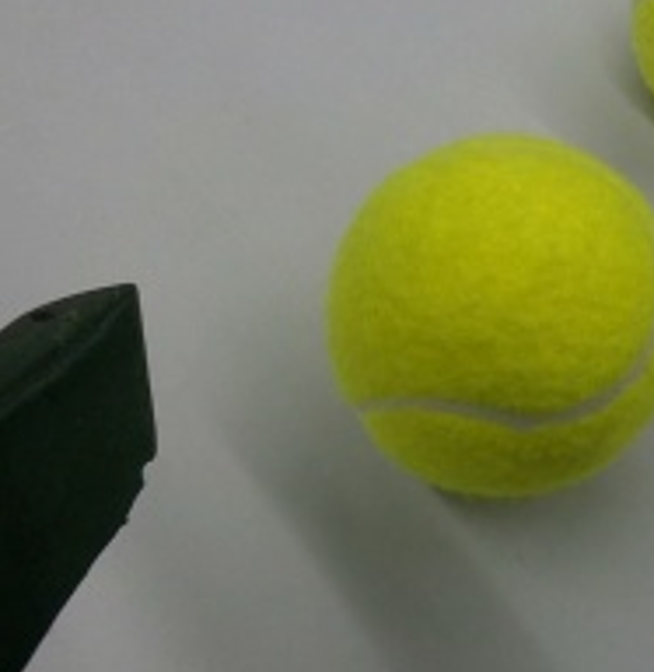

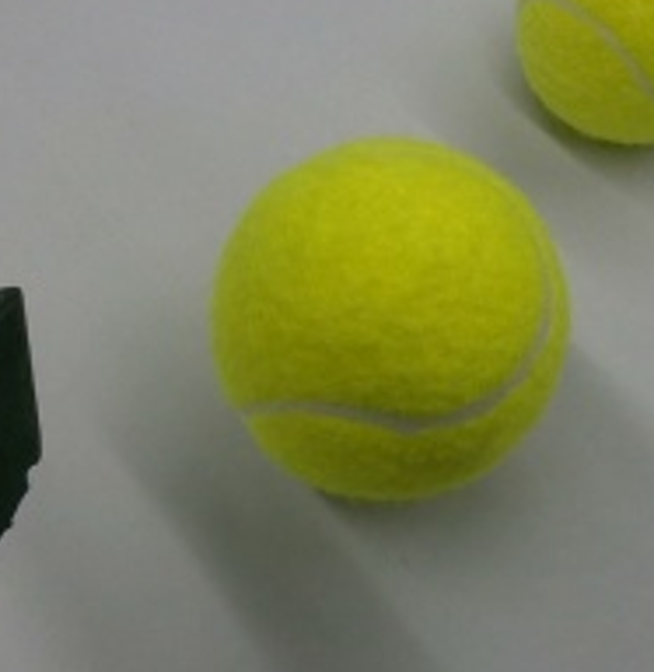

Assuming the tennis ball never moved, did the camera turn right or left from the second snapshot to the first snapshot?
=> left
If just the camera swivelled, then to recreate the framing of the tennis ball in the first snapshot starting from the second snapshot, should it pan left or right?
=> left
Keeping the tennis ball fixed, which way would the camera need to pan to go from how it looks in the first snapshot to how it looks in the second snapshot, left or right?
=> right
